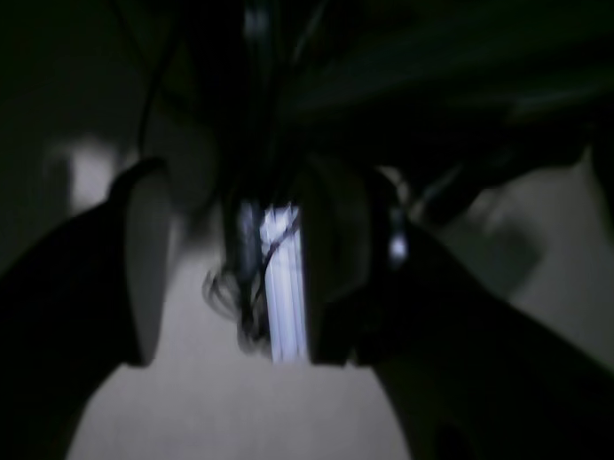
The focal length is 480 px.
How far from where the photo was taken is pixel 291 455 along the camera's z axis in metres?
0.20

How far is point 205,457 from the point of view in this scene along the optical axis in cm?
18.9

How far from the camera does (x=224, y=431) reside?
0.19m

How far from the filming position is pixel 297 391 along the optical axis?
198 mm

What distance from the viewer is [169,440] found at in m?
0.18
